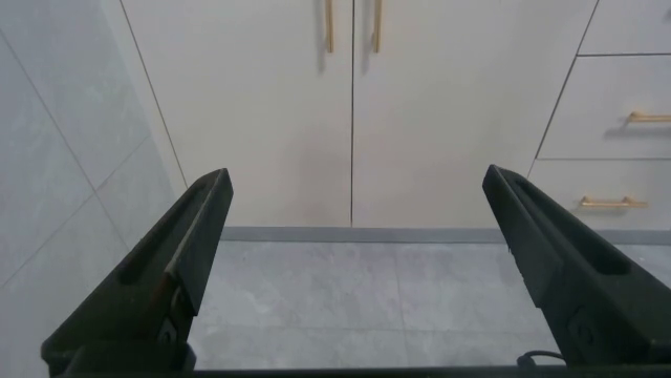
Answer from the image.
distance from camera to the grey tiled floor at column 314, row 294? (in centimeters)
About 89.9 cm
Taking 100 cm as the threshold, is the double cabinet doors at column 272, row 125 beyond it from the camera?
No
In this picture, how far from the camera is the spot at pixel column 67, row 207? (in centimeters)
About 53.4 cm
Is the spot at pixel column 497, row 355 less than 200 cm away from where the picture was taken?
Yes
